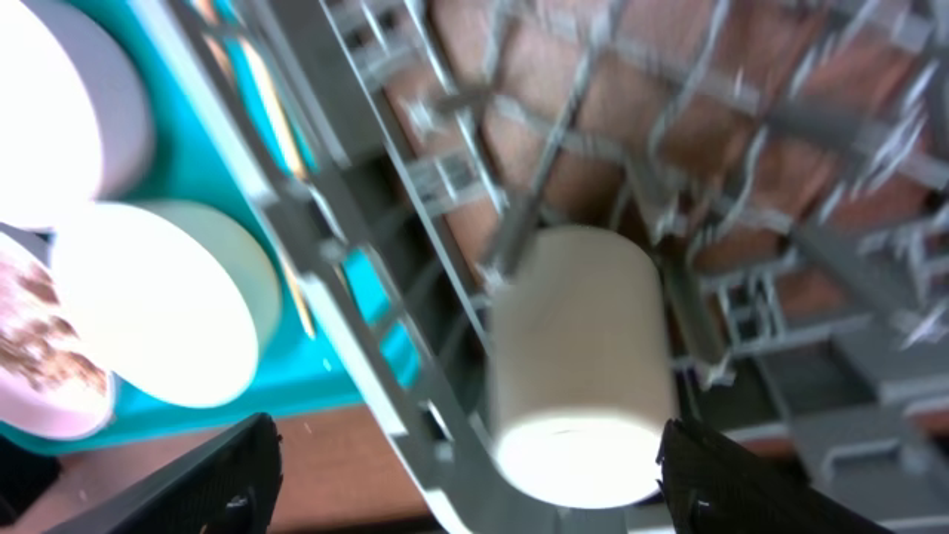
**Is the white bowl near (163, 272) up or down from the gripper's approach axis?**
Down.

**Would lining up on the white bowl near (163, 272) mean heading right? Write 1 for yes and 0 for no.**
0

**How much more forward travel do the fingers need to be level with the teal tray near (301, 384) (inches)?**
7.1in.

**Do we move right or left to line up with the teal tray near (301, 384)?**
Left.

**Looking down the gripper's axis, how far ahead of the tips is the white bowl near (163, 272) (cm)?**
14.2cm.

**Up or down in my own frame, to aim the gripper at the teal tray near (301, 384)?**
Down.

